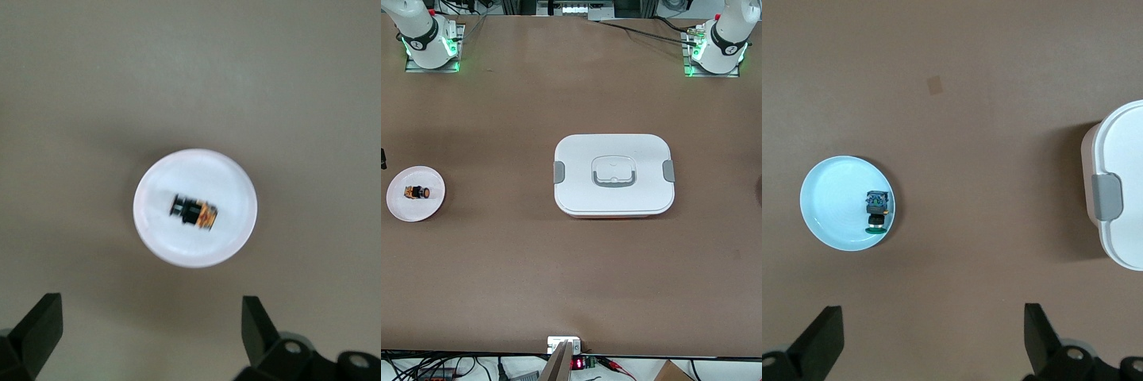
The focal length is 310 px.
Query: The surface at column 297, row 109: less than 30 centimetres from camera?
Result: No
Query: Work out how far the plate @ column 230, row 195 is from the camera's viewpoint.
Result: 46.6 centimetres
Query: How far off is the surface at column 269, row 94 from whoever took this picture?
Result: 43.6 centimetres
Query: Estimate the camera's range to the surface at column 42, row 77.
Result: 43.2 centimetres
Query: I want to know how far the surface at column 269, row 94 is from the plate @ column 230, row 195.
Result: 15.4 centimetres
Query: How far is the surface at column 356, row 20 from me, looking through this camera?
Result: 41.1 centimetres
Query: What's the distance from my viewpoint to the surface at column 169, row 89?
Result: 43.5 centimetres
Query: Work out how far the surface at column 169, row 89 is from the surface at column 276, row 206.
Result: 23.8 centimetres
